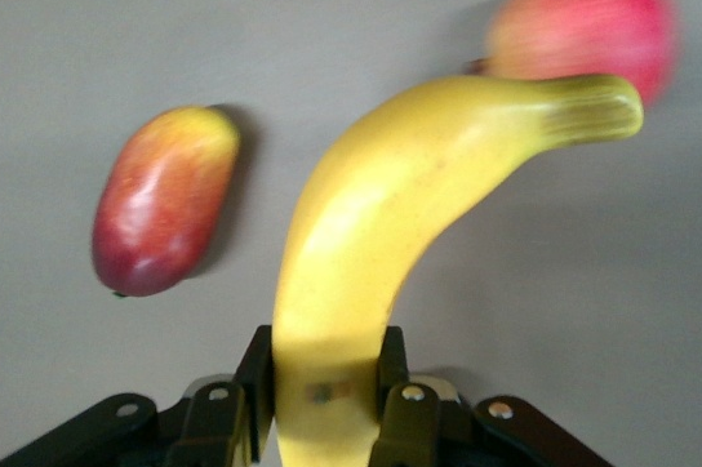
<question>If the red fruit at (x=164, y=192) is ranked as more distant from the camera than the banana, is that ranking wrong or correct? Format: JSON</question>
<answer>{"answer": "correct"}</answer>
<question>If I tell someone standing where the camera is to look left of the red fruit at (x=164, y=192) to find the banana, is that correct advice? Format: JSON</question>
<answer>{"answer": "no"}</answer>
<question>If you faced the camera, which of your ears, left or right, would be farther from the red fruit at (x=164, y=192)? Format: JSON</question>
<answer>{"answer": "left"}</answer>
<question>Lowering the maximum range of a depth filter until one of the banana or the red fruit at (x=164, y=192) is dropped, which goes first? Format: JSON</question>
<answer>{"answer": "the red fruit"}</answer>
